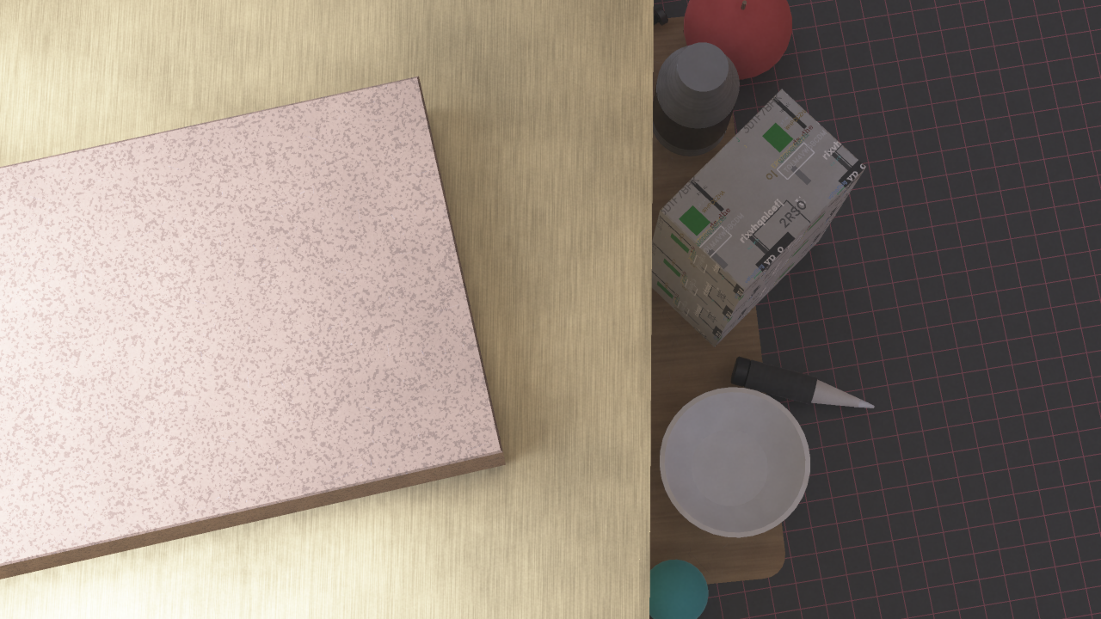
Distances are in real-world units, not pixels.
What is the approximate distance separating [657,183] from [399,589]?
0.528m

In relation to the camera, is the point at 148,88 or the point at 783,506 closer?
the point at 148,88

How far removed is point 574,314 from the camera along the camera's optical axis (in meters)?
0.724

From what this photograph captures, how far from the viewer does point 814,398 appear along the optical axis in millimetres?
1142

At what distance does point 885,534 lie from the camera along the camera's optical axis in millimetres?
1141

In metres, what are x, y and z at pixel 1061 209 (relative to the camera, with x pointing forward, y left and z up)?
(1.180, -0.323, 0.063)

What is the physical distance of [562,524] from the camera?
708 mm

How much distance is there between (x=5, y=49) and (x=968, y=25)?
673mm

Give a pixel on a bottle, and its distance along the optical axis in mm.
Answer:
[694, 99], 1099 mm

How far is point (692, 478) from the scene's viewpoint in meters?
1.143

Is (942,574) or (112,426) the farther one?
(942,574)

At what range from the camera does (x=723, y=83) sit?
1.093 meters

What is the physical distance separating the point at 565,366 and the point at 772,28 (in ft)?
1.584

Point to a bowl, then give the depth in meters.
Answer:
(735, 462), 1.145 meters

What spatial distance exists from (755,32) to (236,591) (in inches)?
22.43

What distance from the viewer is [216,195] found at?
2.253 feet

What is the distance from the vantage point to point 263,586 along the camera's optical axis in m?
0.704

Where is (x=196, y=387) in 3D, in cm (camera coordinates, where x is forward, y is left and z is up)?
(67.3, 12.8, -2.8)

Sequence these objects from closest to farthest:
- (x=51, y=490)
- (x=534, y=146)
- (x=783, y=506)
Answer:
(x=51, y=490), (x=534, y=146), (x=783, y=506)
